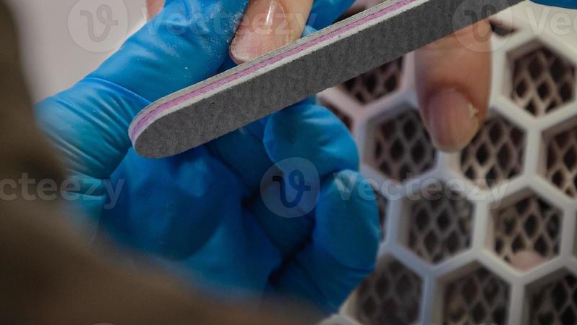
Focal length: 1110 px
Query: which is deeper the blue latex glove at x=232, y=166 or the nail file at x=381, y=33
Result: the blue latex glove
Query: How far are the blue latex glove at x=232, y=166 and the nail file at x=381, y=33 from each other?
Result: roughly 8.3 centimetres
